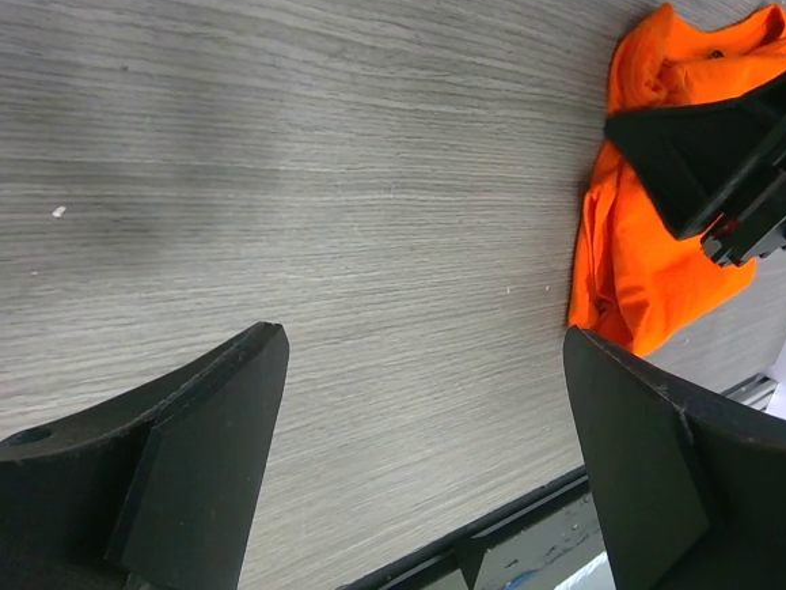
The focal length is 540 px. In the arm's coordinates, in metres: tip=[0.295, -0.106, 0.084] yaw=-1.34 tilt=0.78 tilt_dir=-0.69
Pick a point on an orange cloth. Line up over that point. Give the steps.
Orange cloth: at (644, 283)
Spot straight below the gripper: (307, 252)
Offset right in the image ~ 0.195 m
Offset up in the image ~ -0.062 m
Image right, in the arm's axes = (cos(yaw), sin(yaw)) = (cos(-1.34), sin(-1.34)) = (0.229, -0.973)
Image up, in the arm's axes = (-sin(yaw), cos(yaw)) = (0.973, 0.229)
Move = offset right * image right + offset up * image up = 0.195 * (0.229, -0.973) + (-0.062) * (0.973, 0.229) = (-0.016, -0.204) m
Target = tip + move = (0.295, -0.106) + (-0.016, -0.204) = (0.279, -0.310) m
Distance to move = sqrt((-0.016)**2 + (-0.204)**2) = 0.205 m
Lined up before moving (within 0.02 m)? 0.205 >= 0.02, so no
